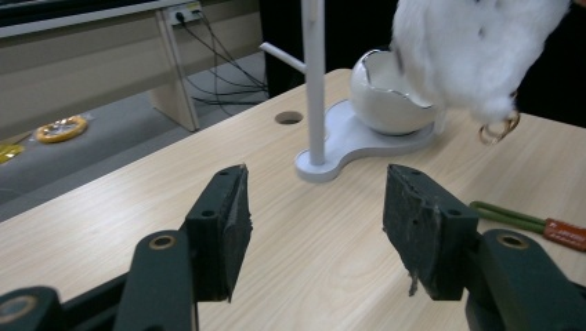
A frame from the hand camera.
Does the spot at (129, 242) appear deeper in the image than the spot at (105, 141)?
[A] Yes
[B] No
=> B
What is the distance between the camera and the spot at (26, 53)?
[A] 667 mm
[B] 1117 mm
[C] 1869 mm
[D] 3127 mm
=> B
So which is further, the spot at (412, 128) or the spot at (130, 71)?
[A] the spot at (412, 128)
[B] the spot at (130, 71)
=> B
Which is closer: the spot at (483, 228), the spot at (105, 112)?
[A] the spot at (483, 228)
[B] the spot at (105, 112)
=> A
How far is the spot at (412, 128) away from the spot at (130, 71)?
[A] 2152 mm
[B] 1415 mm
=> B
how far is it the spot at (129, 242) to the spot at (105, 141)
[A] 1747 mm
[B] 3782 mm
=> A
